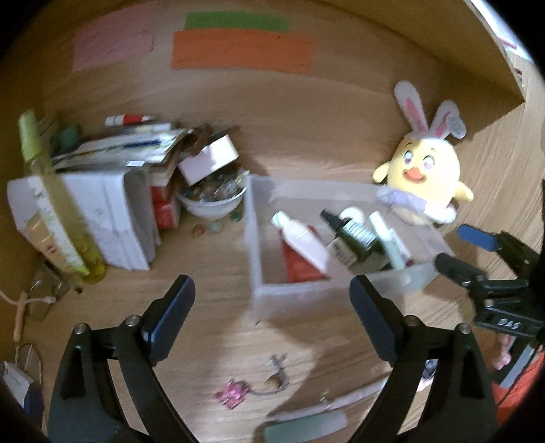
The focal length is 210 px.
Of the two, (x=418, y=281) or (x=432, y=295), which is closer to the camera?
(x=418, y=281)

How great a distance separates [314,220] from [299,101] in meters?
0.191

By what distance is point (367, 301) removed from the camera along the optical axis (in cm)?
8.6

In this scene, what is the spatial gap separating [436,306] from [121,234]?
0.421 metres

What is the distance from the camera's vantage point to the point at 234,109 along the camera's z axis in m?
0.279

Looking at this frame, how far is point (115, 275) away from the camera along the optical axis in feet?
0.681

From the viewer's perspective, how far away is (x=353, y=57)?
0.807ft

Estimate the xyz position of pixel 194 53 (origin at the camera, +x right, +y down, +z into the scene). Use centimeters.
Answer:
(-10.7, -23.1, 20.6)

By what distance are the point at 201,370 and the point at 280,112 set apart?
35.2 cm

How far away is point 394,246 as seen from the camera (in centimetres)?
23.6

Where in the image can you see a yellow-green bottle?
[58, 204]

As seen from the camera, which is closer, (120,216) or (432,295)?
(120,216)

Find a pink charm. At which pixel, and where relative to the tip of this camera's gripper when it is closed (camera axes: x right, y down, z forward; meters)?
(233, 394), offset (-0.034, 0.122, 0.007)

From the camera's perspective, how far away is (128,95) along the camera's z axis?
0.700ft

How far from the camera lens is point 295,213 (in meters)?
0.311

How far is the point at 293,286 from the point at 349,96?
0.320 m

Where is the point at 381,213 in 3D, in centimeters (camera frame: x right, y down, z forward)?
(19.6, -1.2, 33.9)

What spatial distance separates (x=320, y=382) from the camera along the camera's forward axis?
0.153 m

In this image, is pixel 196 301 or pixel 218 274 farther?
pixel 218 274
